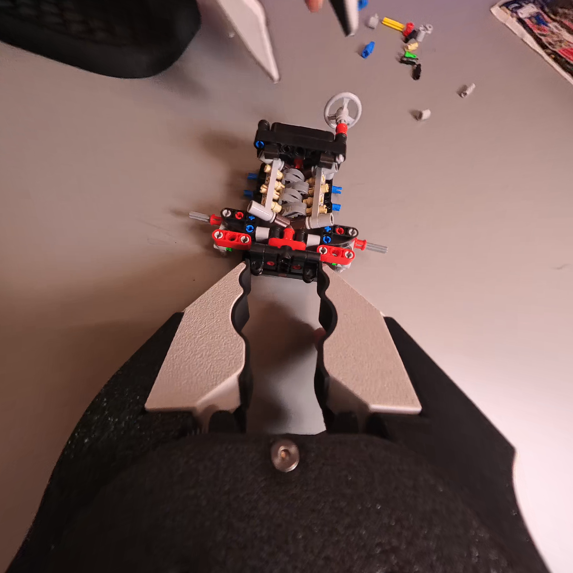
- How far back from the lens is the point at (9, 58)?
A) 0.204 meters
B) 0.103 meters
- A
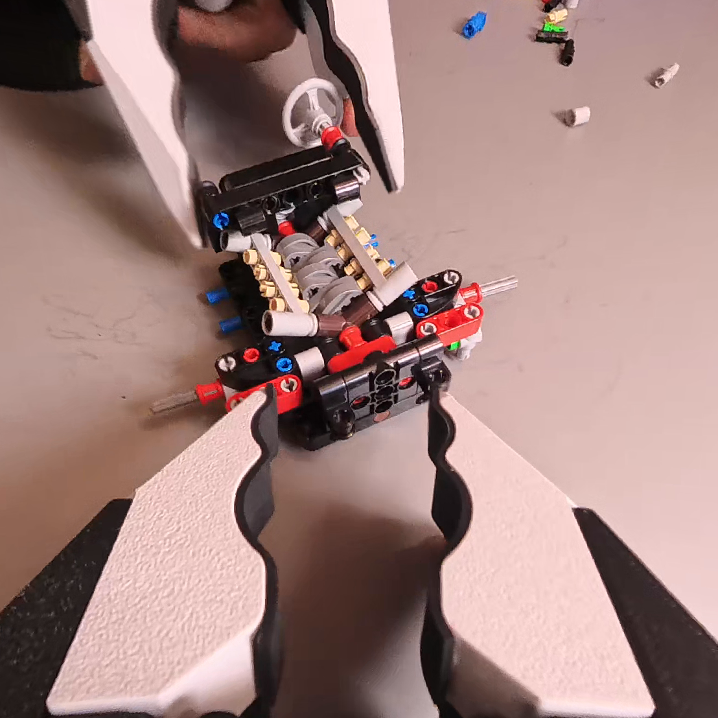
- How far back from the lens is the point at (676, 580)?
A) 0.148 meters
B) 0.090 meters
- A
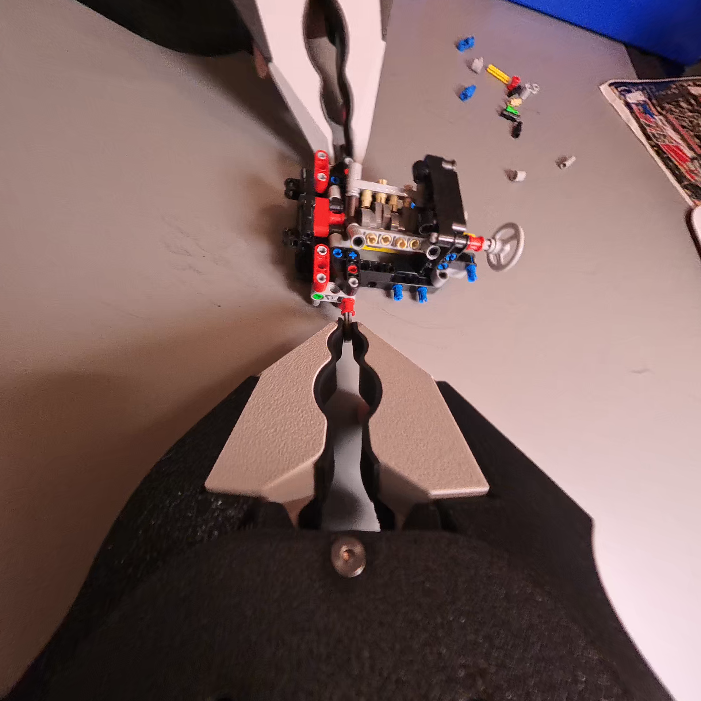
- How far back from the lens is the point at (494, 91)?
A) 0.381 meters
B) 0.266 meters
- B
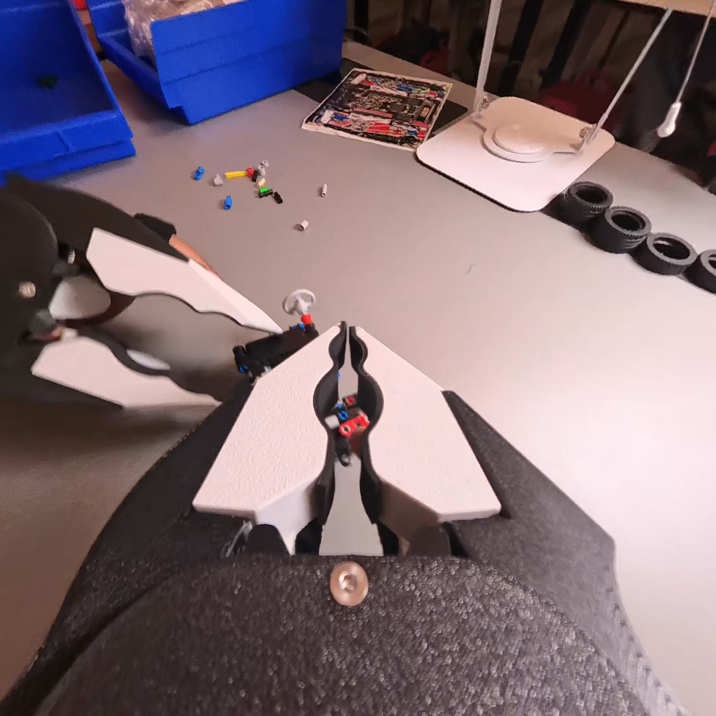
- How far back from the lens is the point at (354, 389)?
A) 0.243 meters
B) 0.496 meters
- A
